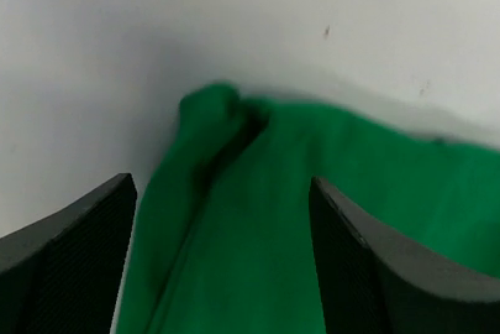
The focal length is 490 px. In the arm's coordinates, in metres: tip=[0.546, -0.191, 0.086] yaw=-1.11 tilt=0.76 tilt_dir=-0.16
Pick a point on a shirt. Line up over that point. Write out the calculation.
Shirt: at (270, 235)
Spot straight below the gripper: (150, 129)
Offset right in the image ≈ 0.059 m
Offset up in the image ≈ -0.064 m
Image right, in the arm's axes = (cos(yaw), sin(yaw)) = (cos(-1.11), sin(-1.11)) = (0.445, -0.896)
Image up, in the arm's axes = (-sin(yaw), cos(yaw)) = (0.896, 0.445)
Move = offset right × image right + offset up × image up = 0.059 × (0.445, -0.896) + (-0.064) × (0.896, 0.445) = (-0.031, -0.081) m
New position = tip + move = (0.546, -0.191) + (-0.031, -0.081) = (0.515, -0.272) m
Distance to move = √((-0.031)² + (-0.081)²) = 0.087 m
Already lined up (within 0.02 m)? 0.087 ≥ 0.02, so no
